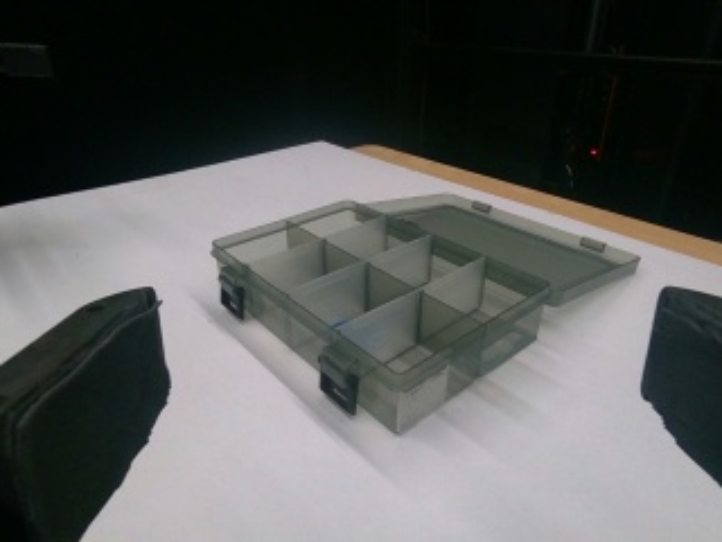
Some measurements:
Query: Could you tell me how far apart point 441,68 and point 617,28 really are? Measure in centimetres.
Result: It comes to 63.5 centimetres.
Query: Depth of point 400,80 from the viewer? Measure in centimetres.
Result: Maybe 144.8 centimetres.
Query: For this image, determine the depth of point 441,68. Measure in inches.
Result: It's roughly 60.4 inches from the lens.
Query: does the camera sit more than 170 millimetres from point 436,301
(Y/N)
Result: Y
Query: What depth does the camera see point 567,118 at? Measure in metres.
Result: 1.696 metres from the camera.
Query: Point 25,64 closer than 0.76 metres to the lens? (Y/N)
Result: Y
